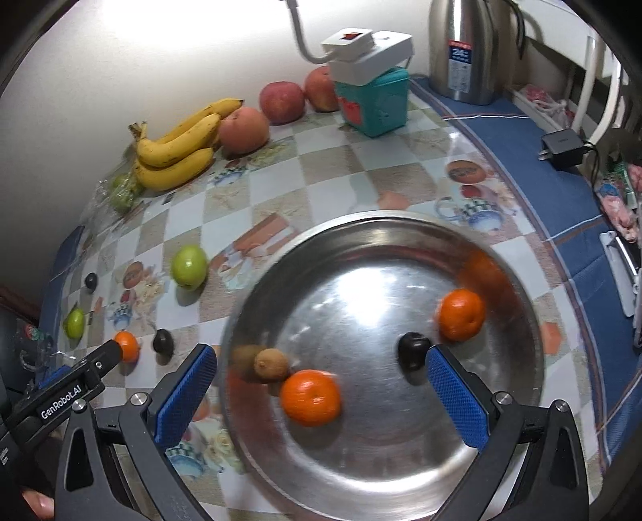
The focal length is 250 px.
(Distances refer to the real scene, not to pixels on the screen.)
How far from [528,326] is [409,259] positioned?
112 millimetres

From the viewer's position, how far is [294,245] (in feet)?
0.626

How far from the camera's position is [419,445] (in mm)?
137

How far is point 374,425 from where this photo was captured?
15.2 centimetres

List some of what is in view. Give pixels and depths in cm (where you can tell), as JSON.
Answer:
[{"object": "steel bowl", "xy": [521, 384]}, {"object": "small brown fruit", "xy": [272, 364], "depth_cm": 16.7}]

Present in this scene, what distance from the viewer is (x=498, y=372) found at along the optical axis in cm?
14.0

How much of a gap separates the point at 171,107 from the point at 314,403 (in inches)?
20.34

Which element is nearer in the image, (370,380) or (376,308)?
(370,380)

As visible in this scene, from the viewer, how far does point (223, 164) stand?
0.324 m

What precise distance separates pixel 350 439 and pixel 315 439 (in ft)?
0.088

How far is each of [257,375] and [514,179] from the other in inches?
13.41

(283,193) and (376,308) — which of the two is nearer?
(376,308)

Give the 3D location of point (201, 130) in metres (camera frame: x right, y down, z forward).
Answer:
(-0.174, -0.214, 0.285)

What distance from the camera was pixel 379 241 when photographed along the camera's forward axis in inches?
7.67

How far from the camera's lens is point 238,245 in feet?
0.810

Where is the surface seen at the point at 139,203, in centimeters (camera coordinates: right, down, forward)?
(-33.6, -13.4, 35.4)

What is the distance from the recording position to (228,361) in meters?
0.165
